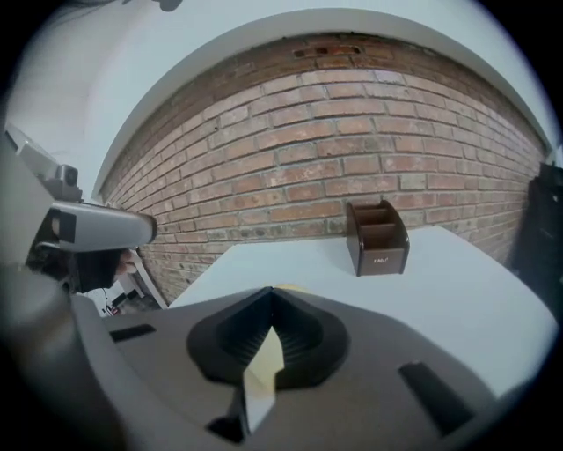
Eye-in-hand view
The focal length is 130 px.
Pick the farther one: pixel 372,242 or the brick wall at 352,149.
The brick wall at 352,149.
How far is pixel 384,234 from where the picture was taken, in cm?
Approximately 22.8cm.
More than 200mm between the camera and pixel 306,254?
Yes.
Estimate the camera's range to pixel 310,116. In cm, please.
Approximately 31.4cm.
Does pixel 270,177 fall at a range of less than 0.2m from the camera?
No.
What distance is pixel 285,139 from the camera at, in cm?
Approximately 35.1cm.
